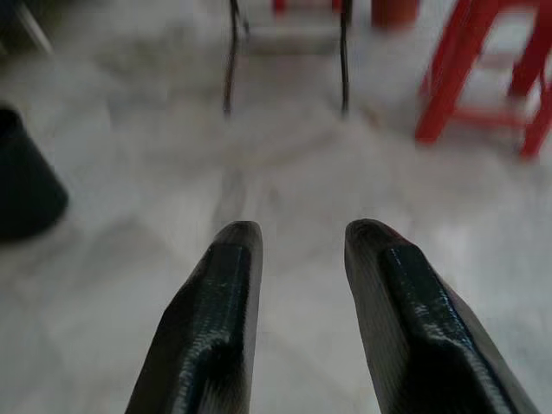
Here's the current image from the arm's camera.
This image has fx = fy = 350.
Camera-to-point at 526,200 range? Reply in plain English.
Answer:
The distance between the lens and the point at 526,200 is 93.5 centimeters.
Compute the depth of the point at 91,320 in camera coordinates. Reply in plain English.
Answer:
The point at 91,320 has a depth from the camera of 84.4 centimeters.
Depth reading at the point at 29,197? Reply in plain English.
Answer:
The distance between the lens and the point at 29,197 is 88.9 centimeters.
How far from the camera would you say the point at 61,243 is? Reply in plain English.
Answer:
The estimated depth of the point at 61,243 from the camera is 96.6 centimeters.
